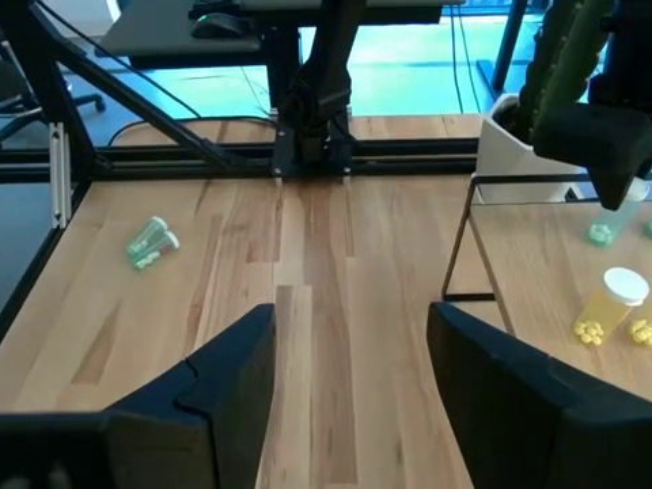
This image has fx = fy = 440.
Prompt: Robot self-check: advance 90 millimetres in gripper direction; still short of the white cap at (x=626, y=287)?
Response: Yep

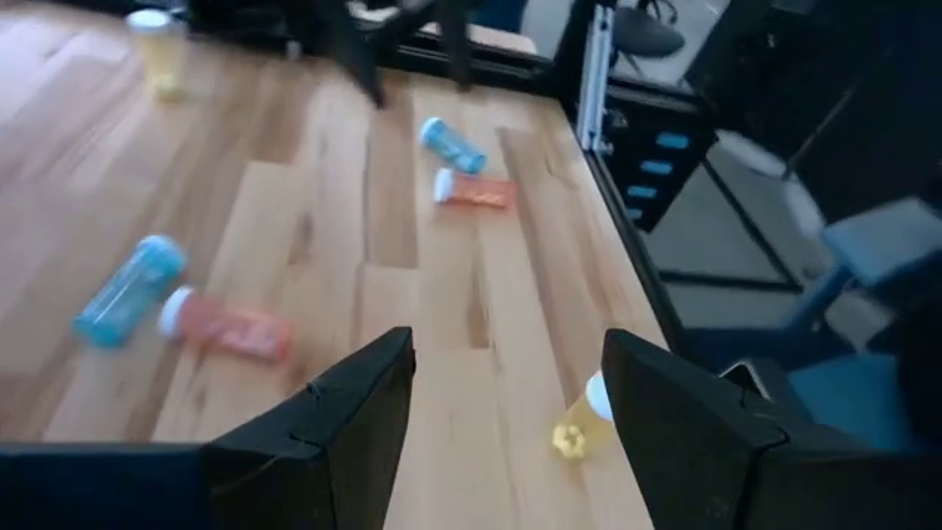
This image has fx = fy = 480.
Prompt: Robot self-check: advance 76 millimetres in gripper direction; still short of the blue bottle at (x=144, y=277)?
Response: Yep

